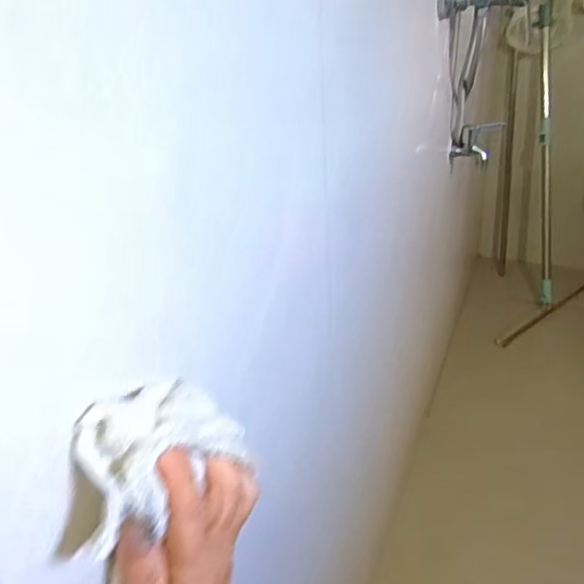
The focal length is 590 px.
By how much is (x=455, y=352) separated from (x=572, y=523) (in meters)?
0.521

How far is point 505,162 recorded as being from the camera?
1.753 meters

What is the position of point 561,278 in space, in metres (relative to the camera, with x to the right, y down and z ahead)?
(0.749, -0.038, 1.640)

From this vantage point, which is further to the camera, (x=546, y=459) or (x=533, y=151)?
(x=533, y=151)

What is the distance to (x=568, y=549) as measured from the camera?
1.431 m

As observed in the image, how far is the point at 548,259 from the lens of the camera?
1649 millimetres

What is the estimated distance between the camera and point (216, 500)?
309mm

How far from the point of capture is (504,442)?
1.606 meters

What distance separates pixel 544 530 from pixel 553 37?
1297mm

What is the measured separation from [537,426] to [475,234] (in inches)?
25.61

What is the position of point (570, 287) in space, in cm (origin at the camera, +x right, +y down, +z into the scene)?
(78.1, -1.3, 165.5)

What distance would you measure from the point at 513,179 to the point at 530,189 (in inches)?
2.51

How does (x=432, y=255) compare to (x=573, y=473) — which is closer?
(x=432, y=255)

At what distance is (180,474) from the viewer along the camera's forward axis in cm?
28.5

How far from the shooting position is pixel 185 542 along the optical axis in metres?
0.287

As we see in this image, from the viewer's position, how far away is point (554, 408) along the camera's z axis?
59.59 inches

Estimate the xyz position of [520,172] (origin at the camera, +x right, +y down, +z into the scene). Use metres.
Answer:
(0.677, -0.354, 1.752)

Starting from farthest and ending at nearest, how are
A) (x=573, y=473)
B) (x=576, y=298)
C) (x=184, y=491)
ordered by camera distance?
(x=576, y=298) > (x=573, y=473) > (x=184, y=491)

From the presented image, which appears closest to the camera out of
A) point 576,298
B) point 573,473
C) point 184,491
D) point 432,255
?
point 184,491

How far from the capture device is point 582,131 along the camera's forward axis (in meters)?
1.643

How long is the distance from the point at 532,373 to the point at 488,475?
31.0cm

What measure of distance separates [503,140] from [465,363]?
2.180 feet

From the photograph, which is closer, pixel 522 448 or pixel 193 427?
pixel 193 427
